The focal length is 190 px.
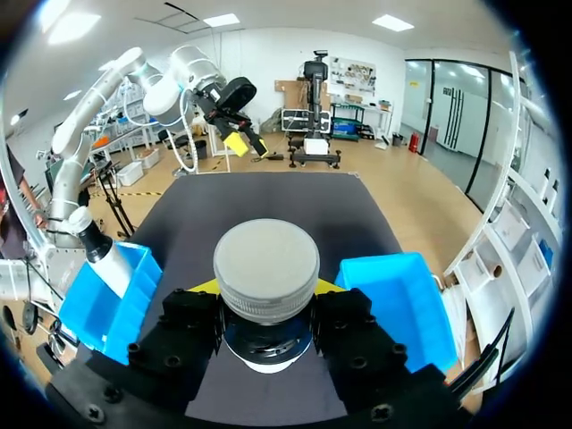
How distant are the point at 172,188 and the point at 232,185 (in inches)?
8.89

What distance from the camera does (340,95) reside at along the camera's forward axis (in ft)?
11.525

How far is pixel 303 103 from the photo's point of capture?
3351mm

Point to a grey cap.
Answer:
(265, 260)

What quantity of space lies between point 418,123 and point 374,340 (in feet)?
15.844

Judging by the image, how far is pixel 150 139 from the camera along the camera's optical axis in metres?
3.707

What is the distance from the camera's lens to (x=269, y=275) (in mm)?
76

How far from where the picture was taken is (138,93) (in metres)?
3.019

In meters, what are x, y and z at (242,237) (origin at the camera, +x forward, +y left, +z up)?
(0.092, 0.016, -0.014)

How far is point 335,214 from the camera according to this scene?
477 mm

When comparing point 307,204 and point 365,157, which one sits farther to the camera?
point 365,157

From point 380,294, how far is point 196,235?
412 mm

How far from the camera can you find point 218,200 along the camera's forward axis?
20.76 inches

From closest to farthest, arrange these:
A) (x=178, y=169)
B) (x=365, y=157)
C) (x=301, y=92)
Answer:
(x=178, y=169), (x=365, y=157), (x=301, y=92)

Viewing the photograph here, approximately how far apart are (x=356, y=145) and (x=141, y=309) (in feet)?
12.467

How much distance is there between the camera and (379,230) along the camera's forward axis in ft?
1.398

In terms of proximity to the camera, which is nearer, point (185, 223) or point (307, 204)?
point (185, 223)

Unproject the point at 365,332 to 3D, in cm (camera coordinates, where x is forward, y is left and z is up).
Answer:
(6.6, -4.2, -5.7)
